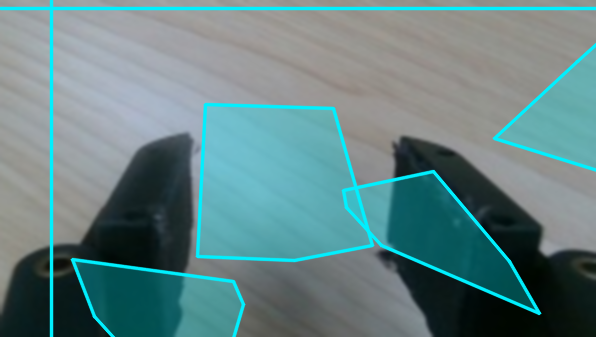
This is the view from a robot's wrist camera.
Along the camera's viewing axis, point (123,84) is 0.16 m out.
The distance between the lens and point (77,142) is 0.15 m.
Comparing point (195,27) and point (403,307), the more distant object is point (195,27).
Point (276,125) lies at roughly 0.16 m from the camera.
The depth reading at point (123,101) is 0.15 m.
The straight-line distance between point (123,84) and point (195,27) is 0.03 m.
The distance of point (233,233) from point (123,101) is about 0.05 m.
